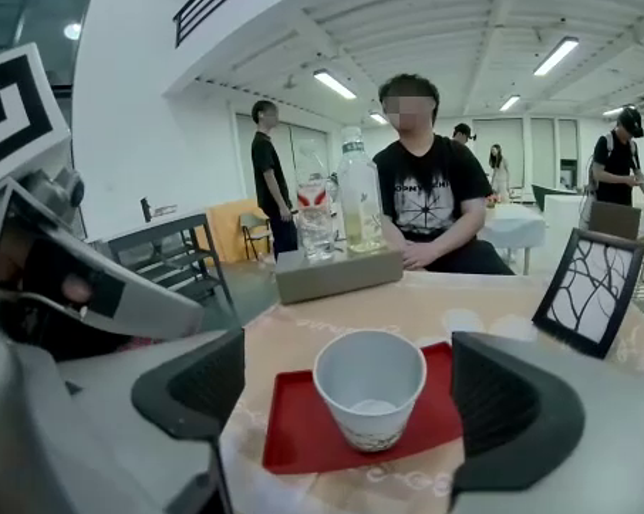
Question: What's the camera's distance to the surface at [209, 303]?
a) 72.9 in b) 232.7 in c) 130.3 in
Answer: a)

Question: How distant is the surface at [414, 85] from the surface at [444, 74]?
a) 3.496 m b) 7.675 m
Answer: a)

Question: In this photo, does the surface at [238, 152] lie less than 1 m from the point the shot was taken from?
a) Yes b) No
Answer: b)

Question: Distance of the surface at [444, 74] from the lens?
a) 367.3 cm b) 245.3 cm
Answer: b)

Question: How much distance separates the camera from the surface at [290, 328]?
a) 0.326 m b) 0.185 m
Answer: a)

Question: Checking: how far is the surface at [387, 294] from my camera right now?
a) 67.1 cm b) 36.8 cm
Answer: b)

